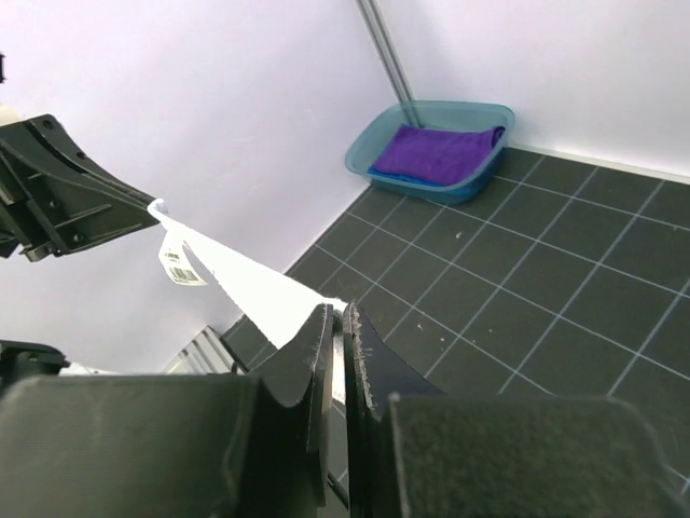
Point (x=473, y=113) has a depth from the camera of 0.910 metres.
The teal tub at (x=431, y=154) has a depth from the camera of 0.923 metres.
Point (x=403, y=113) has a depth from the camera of 1.061 metres.
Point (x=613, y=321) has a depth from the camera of 0.587 metres.
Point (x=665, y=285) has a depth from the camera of 0.584 metres.
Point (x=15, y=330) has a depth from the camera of 0.743 metres.
